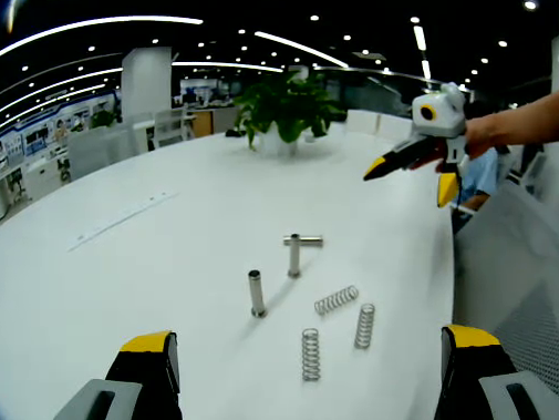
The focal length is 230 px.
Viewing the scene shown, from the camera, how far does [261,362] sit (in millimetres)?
185

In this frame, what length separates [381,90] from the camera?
505.1 centimetres

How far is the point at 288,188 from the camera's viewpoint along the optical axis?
548mm

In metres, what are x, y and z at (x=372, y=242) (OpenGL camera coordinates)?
(0.150, -0.051, -0.357)

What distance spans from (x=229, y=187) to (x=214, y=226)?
177mm

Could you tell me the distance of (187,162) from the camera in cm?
77.0

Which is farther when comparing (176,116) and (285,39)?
(285,39)

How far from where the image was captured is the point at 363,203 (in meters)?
0.486

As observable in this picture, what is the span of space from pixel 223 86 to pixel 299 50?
2364 millimetres

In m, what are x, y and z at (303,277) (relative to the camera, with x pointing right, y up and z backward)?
(0.030, -0.086, -0.290)

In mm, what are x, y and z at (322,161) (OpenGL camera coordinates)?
(143, 165, -769)

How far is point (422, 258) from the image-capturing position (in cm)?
31.4

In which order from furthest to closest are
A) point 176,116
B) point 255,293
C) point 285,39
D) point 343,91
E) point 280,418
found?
point 343,91 > point 285,39 > point 176,116 > point 255,293 > point 280,418

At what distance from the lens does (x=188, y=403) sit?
5.51 inches

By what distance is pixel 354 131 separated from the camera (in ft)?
4.985

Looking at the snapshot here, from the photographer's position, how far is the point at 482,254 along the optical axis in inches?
10.45

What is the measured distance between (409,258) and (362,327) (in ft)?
0.528

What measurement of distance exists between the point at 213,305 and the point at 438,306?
27.8 cm

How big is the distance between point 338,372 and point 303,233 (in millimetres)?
239

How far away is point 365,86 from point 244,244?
627.0 cm

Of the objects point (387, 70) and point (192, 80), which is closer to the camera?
point (387, 70)

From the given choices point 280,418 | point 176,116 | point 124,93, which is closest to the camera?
point 280,418
